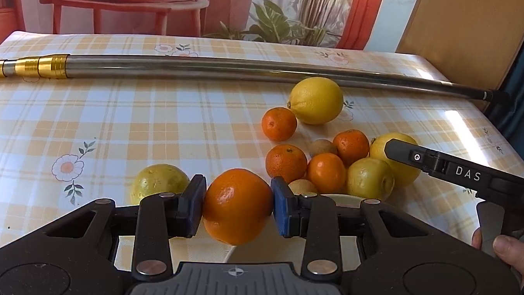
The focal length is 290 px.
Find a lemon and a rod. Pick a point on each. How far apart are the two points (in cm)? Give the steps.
Lemon: pixel (316, 100), depth ≈ 30.0 cm
Rod: pixel (57, 65), depth ≈ 30.1 cm
Difference in the image plane ≈ 30.4 cm
Depth difference = 30.1 − 30.0 = 0.1 cm
Straight-line distance = √(difference in the image plane² + depth difference²) = √(30.4² + 0.1²) = 30.4 cm
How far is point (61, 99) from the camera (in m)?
0.287
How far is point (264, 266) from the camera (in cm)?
6.1
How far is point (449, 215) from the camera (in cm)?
24.4
